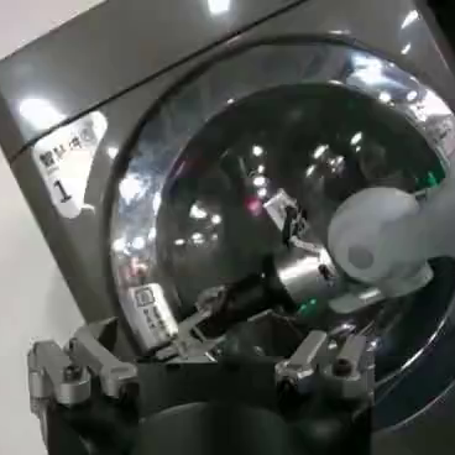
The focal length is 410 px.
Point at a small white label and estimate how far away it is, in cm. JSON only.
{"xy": [63, 151], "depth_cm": 60.9}
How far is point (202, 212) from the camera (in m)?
0.640
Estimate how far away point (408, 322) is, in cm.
67.8
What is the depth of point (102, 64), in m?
0.610
